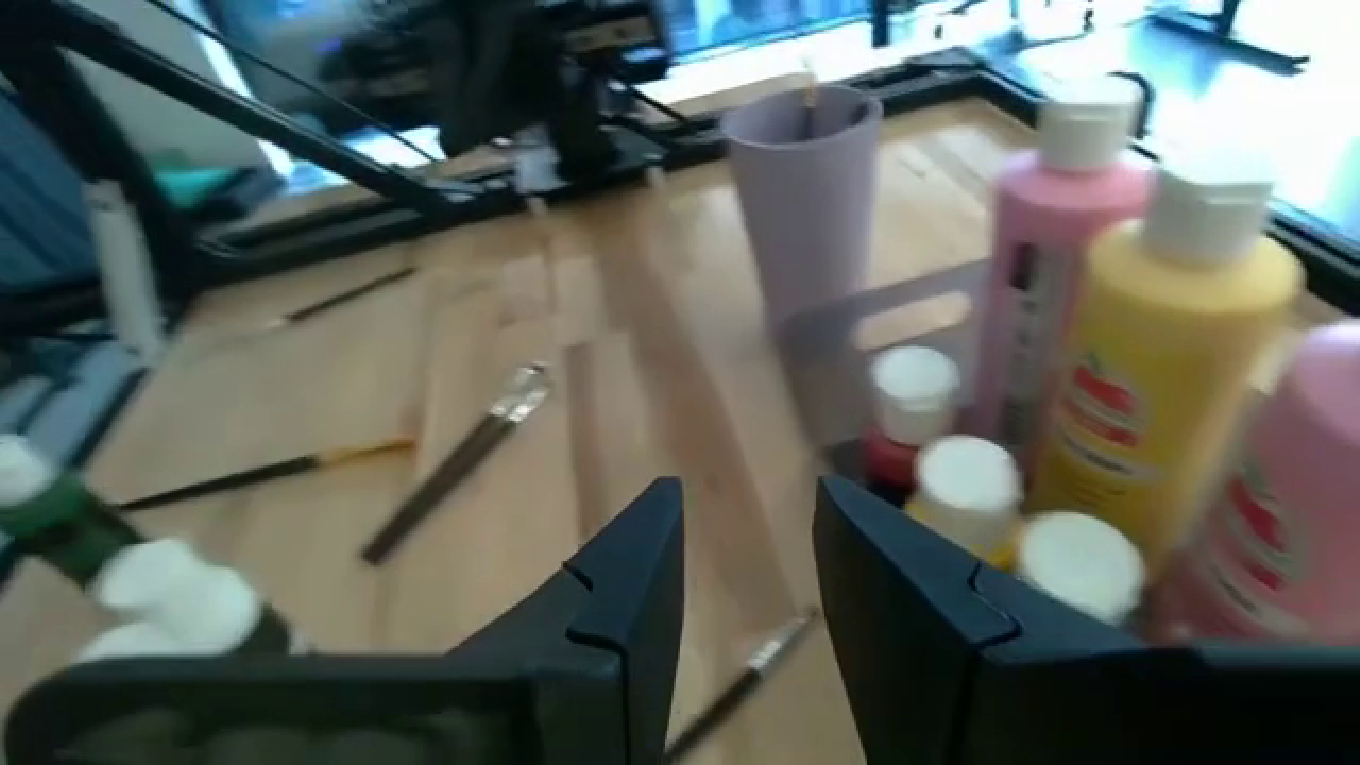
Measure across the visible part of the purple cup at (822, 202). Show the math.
Actual size ≈ 6.7 cm
Endpoints: (745, 221), (873, 190)
Apparent size = √((873 − 745)² + (221 − 190)²) = 132 px
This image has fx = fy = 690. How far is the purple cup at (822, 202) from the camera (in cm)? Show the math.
Distance from the camera = focal length × actual size / apparent size = 690 × 6.7 / 132 = 35.0 cm
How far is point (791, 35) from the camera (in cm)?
340.2
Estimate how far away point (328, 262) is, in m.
0.60
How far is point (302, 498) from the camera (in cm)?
38.3
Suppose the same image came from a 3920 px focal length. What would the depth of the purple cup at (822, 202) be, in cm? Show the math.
Distance from the camera = focal length × actual size / apparent size = 3920 × 6.7 / 132 = 199.0 cm
